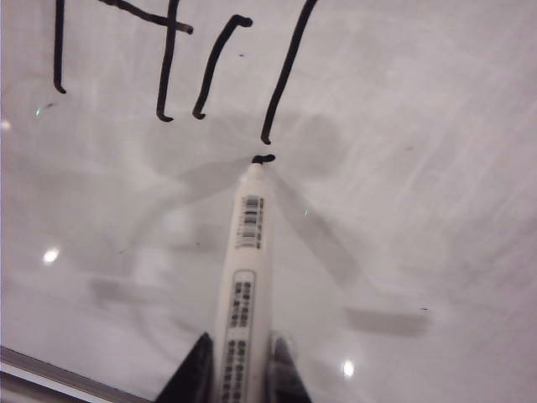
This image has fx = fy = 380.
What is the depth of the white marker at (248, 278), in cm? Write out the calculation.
Real span ≈ 1.5 cm
Edges: (221, 277), (271, 280)
Apparent span = √((271 − 221)² + (280 − 277)²) = 50 px
Depth = focal length × real span ÷ apparent span = 380 × 1.5 ÷ 50 = 11.4 cm
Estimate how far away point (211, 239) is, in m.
0.190
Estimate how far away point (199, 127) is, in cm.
15.7
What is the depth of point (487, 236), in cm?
16.4
